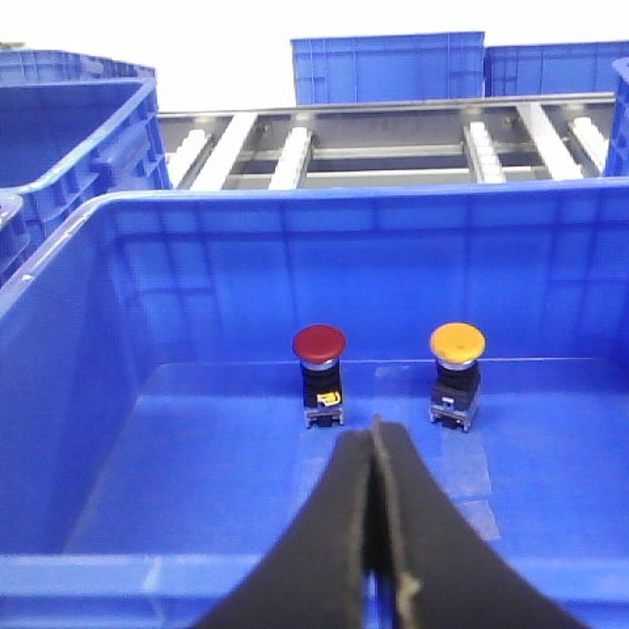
If you cropped inward from the right edge of this photo, which would be cut off first, the orange-yellow round-capped button at pixel (459,343) or the glossy red round-capped button at pixel (319,343)? Answer in JSON.
=> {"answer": "the orange-yellow round-capped button"}
A gripper sweeps horizontally across the image from the right edge to the left edge. Which does it pass first, the glossy red round-capped button at pixel (319,343) or the orange-yellow round-capped button at pixel (459,343)? Answer in JSON.
=> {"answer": "the orange-yellow round-capped button"}
